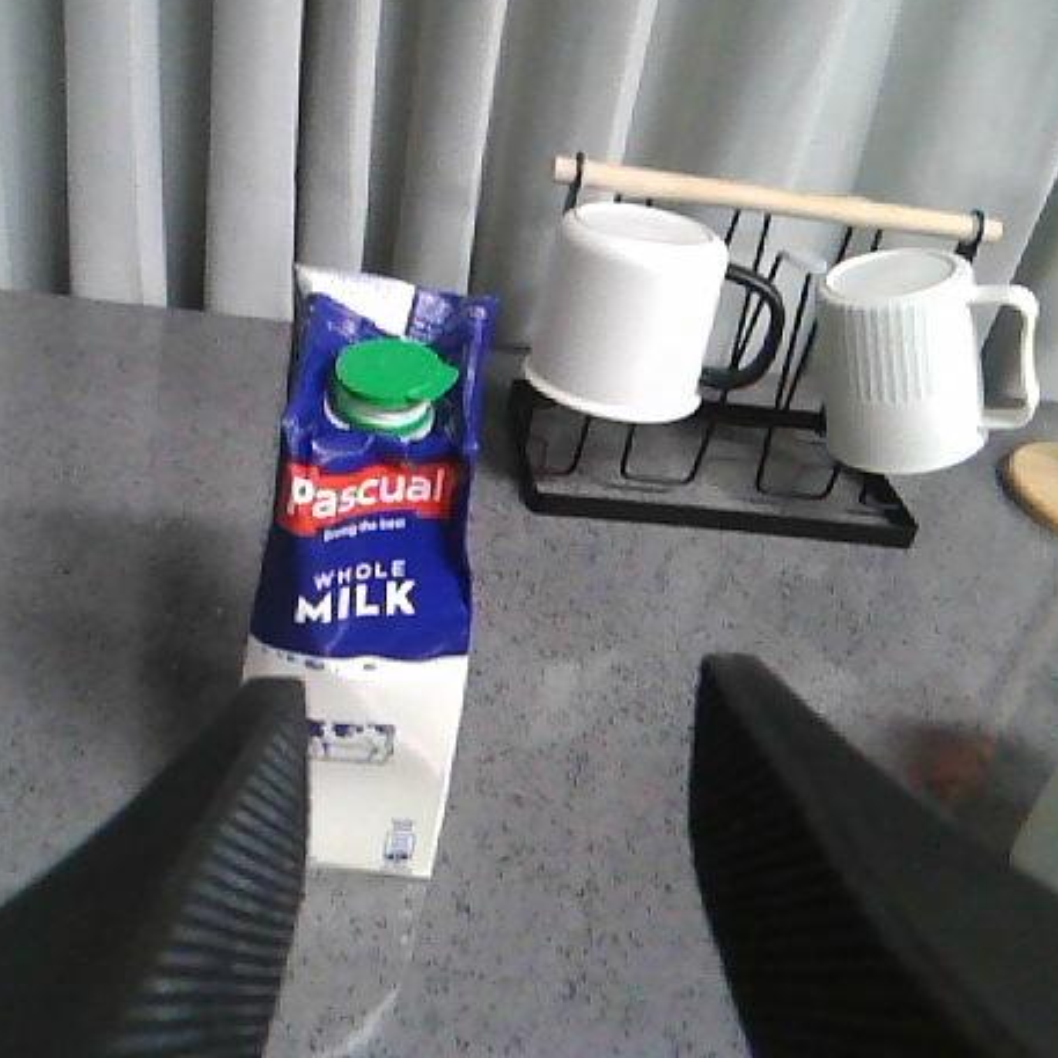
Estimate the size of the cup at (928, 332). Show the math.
Actual span ≈ 11.5 cm
Opposite edges: (928, 251), (928, 471)
Apparent span = 471 − 251 = 220 px
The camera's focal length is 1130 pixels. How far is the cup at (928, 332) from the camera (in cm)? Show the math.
Depth = focal length × actual span / apparent span = 1130 × 11.5 / 220 = 59.1 cm
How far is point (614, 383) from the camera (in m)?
0.562
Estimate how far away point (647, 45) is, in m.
0.727
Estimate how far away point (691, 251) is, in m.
0.543
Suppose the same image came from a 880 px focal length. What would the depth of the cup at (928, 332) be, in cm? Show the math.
Depth = focal length × actual span / apparent span = 880 × 11.5 / 220 = 46.0 cm
